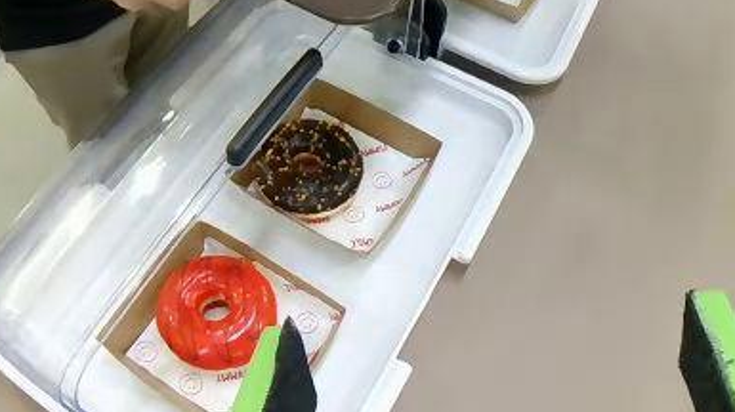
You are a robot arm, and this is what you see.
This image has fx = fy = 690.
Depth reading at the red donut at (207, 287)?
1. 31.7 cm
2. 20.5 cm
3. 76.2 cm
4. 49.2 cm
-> 4
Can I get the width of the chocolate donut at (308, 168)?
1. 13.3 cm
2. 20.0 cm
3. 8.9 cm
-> 3
